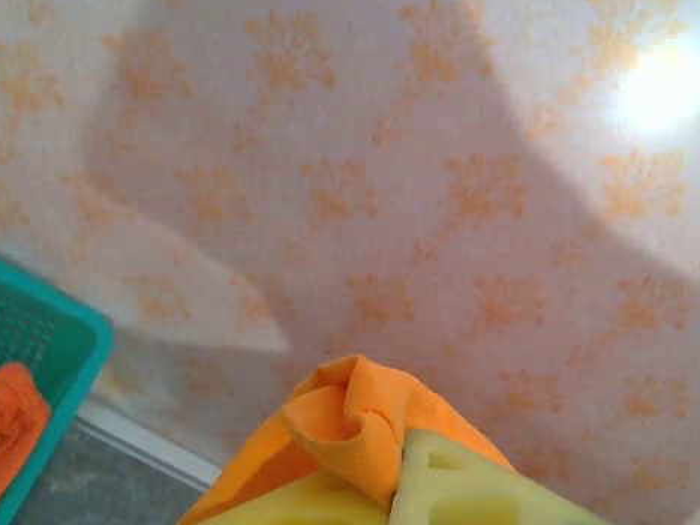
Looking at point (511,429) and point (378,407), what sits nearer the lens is point (378,407).
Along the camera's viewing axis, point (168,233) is 45.0 cm out.
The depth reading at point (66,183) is 44.4 cm.
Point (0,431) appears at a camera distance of 42.7 cm.
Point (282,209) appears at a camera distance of 41.1 cm.
